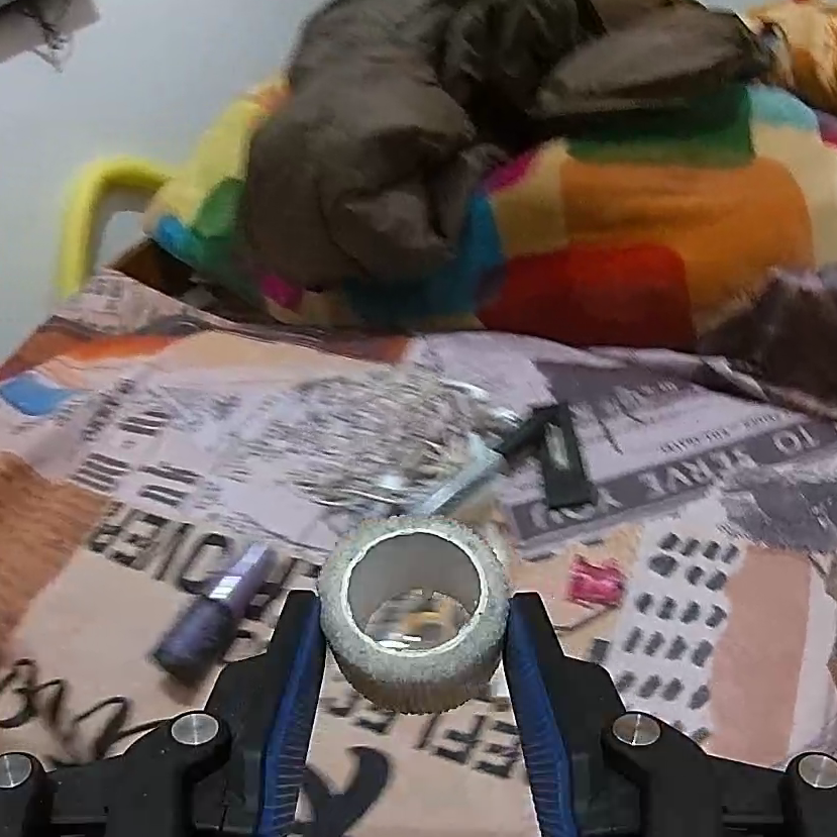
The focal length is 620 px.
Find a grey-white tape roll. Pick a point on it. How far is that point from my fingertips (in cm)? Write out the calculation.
Where the fingertips would meet: at (410, 630), depth ≈ 12.9 cm
Grey-white tape roll: at (399, 554), depth ≈ 13.2 cm
Forward = object depth - fingertip depth = 13.2 - 12.9 = 0.3 cm
Right of the fingertips ≈ -0.2 cm
Down from the fingertips ≈ -1.6 cm
Total distance = sqrt(forward^2 + right^2 + down^2) = sqrt(0.3^2 + (-0.2)^2 + (-1.6)^2) = 1.6 cm
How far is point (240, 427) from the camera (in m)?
0.426
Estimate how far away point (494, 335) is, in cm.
47.9
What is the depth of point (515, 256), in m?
0.463
